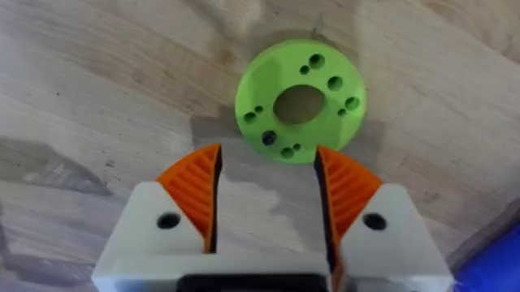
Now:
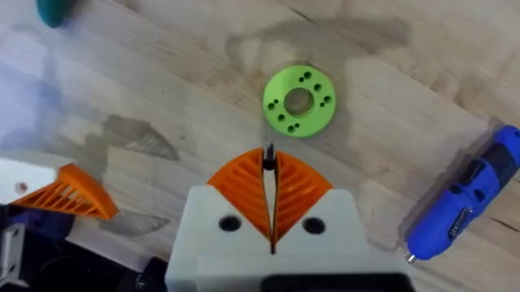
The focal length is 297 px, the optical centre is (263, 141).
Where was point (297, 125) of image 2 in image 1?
[297, 146]
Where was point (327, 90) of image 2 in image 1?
[352, 87]
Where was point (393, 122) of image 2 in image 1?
[457, 129]
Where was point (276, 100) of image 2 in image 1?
[259, 108]
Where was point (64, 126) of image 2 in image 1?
out of view
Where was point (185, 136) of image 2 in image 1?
[114, 162]
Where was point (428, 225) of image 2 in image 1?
[492, 273]
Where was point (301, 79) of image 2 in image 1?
[303, 70]
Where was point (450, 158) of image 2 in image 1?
out of view
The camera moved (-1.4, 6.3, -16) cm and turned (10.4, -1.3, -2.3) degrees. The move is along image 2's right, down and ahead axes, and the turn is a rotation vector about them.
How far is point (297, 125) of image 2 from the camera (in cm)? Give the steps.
Match in image 1: (297, 146)
Lens distortion: small
With the camera's turn undone = (297, 146) rotated by (-10.4, 1.3, 2.3) degrees = (303, 202)
Shift in y = 202 - 125 = 77 px
Pixels from centre = 202 - 141 = 61 px
Depth = (focal length × move down - pixels from centre × move ahead) / shift = (297 × 6.3 - 61 × (-16)) / 77 = (1871.1 - (-976)) / 77 = 2847.1 / 77 = 37.0 cm
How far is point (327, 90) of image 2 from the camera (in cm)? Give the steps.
Match in image 1: (352, 87)
Lens distortion: small
With the camera's turn undone = (352, 87) rotated by (-10.4, 1.3, 2.3) degrees = (359, 145)
Shift in y = 145 - 90 = 55 px
Pixels from centre = 145 - 141 = 4 px
Depth = (focal length × move down - pixels from centre × move ahead) / shift = (297 × 6.3 - 4 × (-16)) / 55 = (1871.1 - (-64)) / 55 = 1935.1 / 55 = 35.2 cm
